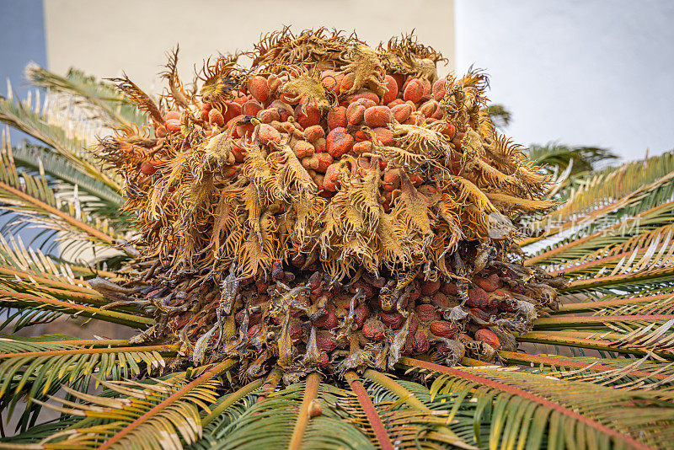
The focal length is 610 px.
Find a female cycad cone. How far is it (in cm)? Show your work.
Location: (327, 211)
Opposite edges: (98, 151), (563, 282)
Apparent span = sqrt((563 - 98)**2 + (282 - 151)**2) = 483 px
Actual span ~ 46.0 cm
Distance = focal length * actual span / apparent span = 610 * 46.0 / 483 = 58.1 cm
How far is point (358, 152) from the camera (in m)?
0.583
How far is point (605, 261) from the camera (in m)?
0.765
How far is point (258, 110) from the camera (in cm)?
60.5
